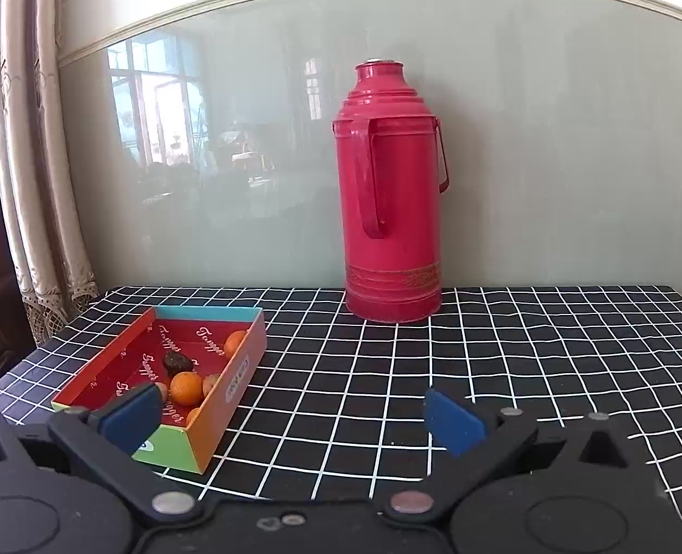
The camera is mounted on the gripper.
| the surface at (x=601, y=341) or the surface at (x=30, y=69) farther away | The surface at (x=30, y=69) |
| the surface at (x=109, y=385) z-depth | 402 millimetres |
| straight-line distance the surface at (x=601, y=341) to the surface at (x=289, y=237) | 528 millimetres |
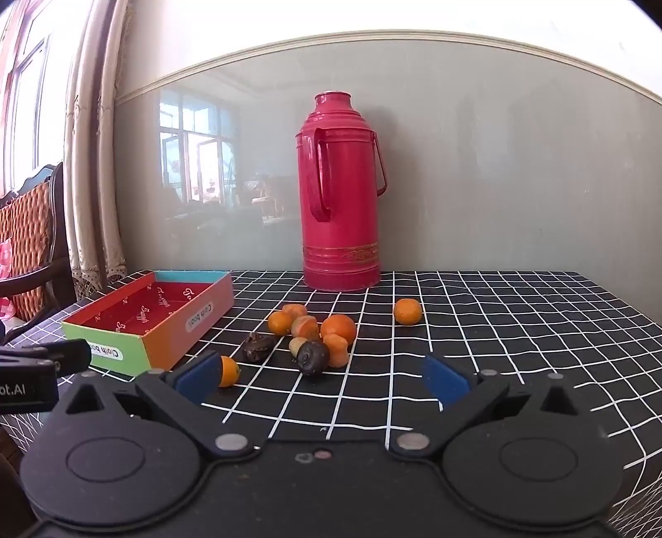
| the surface at (x=338, y=134) or the surface at (x=294, y=121) farther away | The surface at (x=294, y=121) |
| the surface at (x=188, y=88) z-depth | 623 millimetres |
| straight-line distance the surface at (x=415, y=82) to the surface at (x=449, y=84) | 73 millimetres |
